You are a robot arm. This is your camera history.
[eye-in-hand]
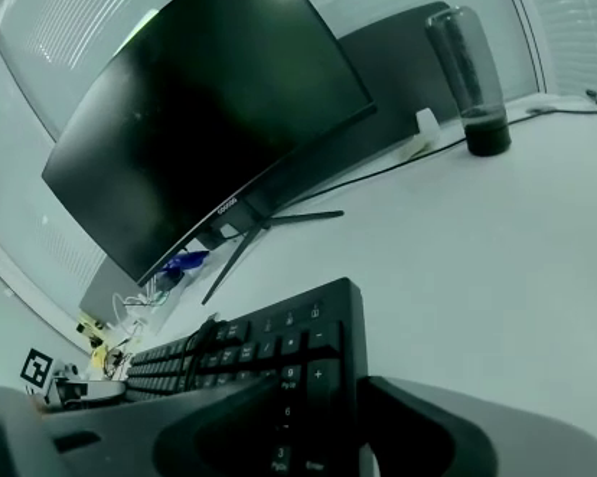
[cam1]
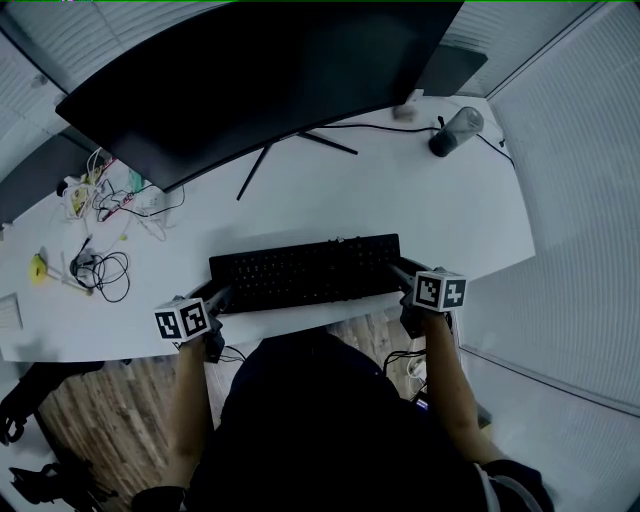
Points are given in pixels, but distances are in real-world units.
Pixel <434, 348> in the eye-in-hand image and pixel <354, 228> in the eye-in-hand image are 20 cm apart.
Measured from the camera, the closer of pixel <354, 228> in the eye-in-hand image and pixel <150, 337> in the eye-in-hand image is pixel <354, 228> in the eye-in-hand image.
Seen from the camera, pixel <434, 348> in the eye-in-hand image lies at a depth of 13 cm.
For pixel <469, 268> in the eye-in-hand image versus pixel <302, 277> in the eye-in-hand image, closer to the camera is pixel <469, 268> in the eye-in-hand image.
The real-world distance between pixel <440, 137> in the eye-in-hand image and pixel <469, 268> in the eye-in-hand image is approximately 33 cm.
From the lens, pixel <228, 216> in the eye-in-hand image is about 56 cm away.
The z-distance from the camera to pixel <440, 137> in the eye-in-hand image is 36 cm.
